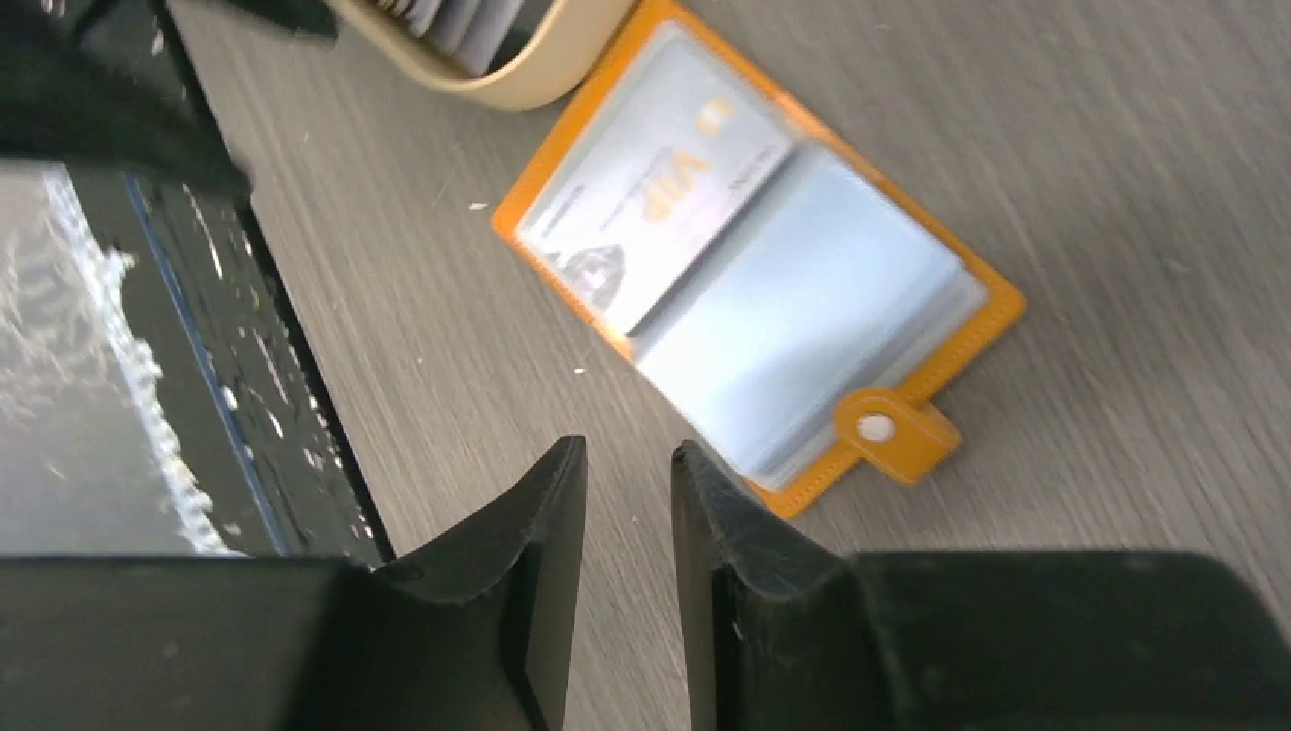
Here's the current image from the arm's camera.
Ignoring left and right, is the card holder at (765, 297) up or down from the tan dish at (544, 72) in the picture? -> down
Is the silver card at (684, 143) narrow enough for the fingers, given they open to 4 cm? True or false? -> False
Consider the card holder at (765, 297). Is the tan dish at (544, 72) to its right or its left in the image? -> left
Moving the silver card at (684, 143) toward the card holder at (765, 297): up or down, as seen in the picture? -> down
